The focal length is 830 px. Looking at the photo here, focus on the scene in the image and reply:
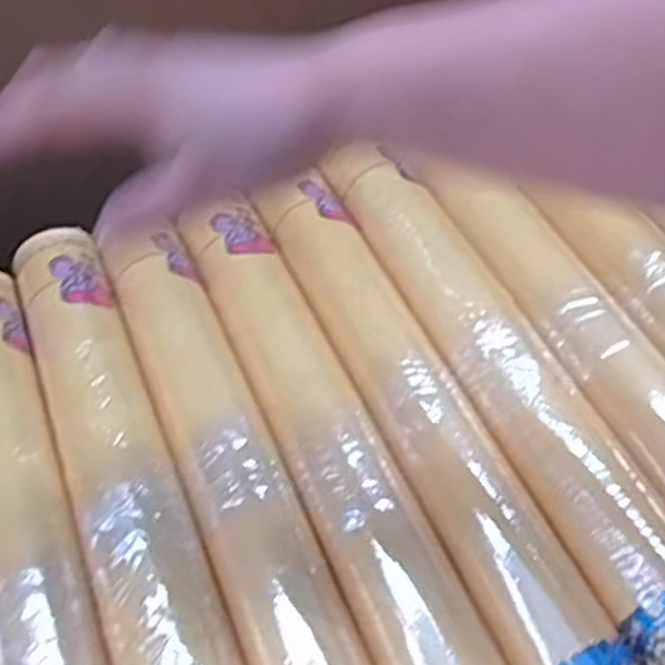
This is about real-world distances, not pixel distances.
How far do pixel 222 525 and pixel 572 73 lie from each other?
1.063 feet

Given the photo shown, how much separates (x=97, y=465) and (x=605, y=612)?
0.980ft

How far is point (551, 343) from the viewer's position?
21.78 inches

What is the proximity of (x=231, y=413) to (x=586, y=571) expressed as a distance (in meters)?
0.232

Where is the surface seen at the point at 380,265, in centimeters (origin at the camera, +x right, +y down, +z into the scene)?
(3.7, -5.1, 61.5)

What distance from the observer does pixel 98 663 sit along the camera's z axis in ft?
1.489

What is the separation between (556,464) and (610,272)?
15.9cm

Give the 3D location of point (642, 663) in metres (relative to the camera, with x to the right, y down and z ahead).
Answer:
(0.157, 0.165, 0.426)

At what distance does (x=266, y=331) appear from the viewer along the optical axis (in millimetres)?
580

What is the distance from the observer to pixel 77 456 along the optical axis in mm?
521

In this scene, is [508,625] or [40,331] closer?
[508,625]

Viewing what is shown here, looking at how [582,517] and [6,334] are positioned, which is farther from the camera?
[6,334]

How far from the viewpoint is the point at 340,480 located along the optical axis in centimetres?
50.3

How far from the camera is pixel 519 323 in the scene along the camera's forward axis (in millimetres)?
557

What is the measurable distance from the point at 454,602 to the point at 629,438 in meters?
0.143

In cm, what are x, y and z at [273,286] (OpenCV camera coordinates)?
(-4.1, -3.5, 60.4)

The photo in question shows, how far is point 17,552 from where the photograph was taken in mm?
495

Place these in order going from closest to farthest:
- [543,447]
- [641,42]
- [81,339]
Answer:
[641,42] < [543,447] < [81,339]

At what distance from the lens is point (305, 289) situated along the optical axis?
1.977ft

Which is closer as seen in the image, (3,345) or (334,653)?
(334,653)

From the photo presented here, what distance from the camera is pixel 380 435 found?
0.523 metres

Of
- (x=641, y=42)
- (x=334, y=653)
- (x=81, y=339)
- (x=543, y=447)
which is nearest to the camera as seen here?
(x=641, y=42)

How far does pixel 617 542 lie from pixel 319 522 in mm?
167
